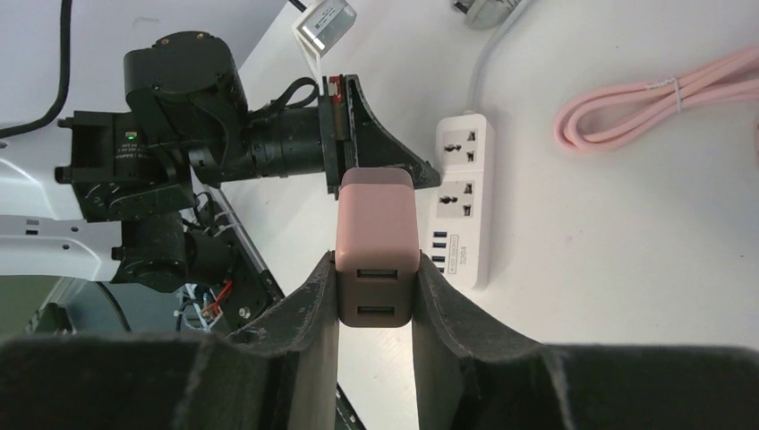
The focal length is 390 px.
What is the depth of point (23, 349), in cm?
3.3
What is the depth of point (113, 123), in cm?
28.3
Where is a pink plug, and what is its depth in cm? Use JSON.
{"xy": [376, 242], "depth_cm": 11.3}
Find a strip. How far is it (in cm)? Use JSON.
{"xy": [465, 197], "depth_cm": 33.9}
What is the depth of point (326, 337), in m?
0.083
